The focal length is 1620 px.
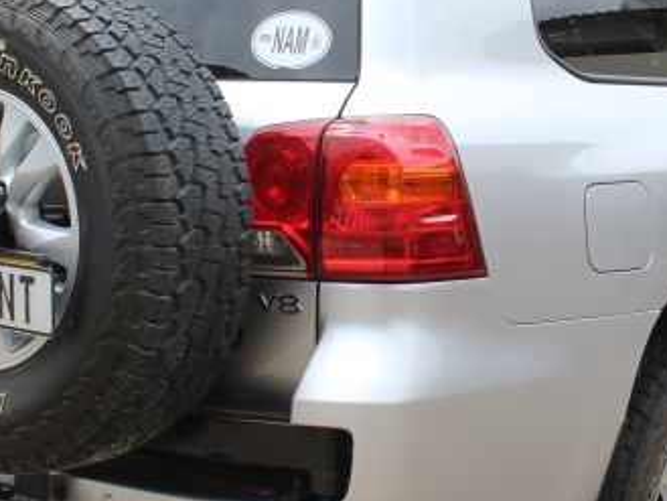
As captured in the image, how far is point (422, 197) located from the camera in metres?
2.83

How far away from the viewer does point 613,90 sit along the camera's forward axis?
10.8 ft

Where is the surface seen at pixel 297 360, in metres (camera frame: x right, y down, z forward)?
(-0.06, 0.19, 2.88)

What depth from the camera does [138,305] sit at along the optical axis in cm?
271

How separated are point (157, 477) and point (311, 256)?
20.3 inches

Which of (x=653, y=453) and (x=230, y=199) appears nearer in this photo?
(x=230, y=199)

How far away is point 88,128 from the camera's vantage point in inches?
107

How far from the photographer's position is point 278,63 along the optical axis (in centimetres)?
299

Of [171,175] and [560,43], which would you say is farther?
[560,43]

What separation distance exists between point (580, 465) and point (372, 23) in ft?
3.04

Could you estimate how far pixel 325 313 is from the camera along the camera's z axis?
285 cm

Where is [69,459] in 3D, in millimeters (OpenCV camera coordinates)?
(-453, 360, 2870)

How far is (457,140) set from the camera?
2.88 meters

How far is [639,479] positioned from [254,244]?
96cm

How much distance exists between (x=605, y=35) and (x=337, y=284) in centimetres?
94

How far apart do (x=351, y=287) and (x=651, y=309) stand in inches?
28.4

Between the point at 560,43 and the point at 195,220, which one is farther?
the point at 560,43

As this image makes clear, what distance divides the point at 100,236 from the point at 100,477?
1.74 feet

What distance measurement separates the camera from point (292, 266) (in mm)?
2864

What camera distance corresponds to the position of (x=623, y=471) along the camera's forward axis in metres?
3.23

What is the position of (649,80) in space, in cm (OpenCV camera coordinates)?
(68, -36, 342)
